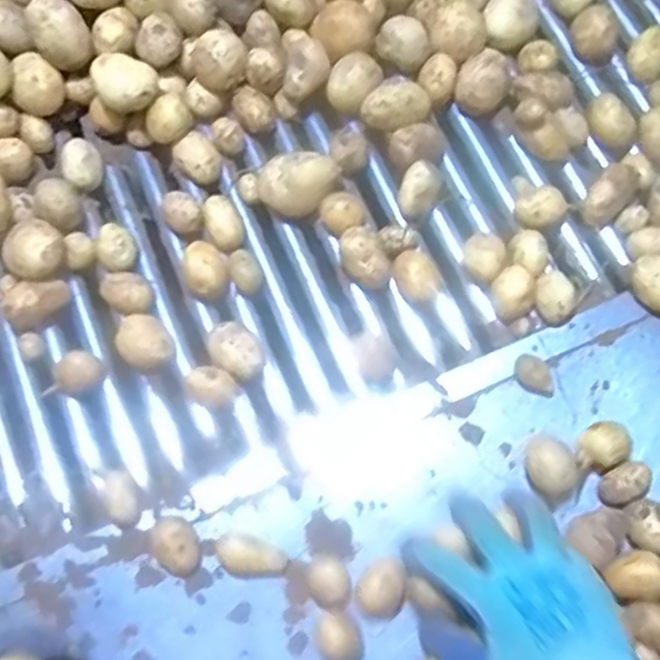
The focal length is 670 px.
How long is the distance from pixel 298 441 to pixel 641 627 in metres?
0.27

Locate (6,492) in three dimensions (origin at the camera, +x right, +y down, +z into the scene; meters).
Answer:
(-0.252, 0.127, 0.521)

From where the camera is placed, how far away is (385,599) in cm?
47.3

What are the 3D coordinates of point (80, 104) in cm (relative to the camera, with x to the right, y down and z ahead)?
(-22.0, -19.9, 58.9)

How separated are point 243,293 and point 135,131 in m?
0.17

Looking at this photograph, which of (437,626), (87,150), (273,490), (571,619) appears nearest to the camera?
(571,619)

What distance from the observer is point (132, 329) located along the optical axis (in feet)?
1.70

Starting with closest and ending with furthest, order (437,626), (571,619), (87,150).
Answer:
(571,619), (437,626), (87,150)

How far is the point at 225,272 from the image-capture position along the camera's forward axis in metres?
0.54

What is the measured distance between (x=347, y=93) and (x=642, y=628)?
1.517ft

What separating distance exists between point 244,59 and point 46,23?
0.16 metres

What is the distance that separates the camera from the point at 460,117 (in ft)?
1.97

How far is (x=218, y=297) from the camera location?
553mm

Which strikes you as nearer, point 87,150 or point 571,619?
point 571,619

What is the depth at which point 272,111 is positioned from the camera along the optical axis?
56.9 centimetres

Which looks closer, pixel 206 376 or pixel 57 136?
pixel 206 376

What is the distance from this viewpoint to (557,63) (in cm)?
58.7

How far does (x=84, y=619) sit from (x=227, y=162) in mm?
378

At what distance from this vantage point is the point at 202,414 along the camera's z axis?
52.0cm

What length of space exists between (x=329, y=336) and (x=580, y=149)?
0.27m

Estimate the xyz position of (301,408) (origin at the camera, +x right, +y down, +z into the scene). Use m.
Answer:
(-0.023, 0.063, 0.531)

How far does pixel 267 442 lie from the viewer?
0.52 meters

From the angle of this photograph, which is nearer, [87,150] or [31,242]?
[31,242]
